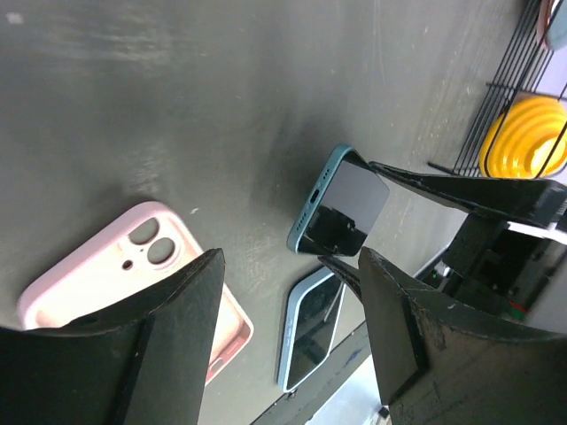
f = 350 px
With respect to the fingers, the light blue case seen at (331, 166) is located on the right.
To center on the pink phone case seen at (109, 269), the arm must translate left.
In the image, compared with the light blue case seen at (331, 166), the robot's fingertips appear lower.
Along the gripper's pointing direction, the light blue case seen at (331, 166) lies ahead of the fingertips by 0.06 m.
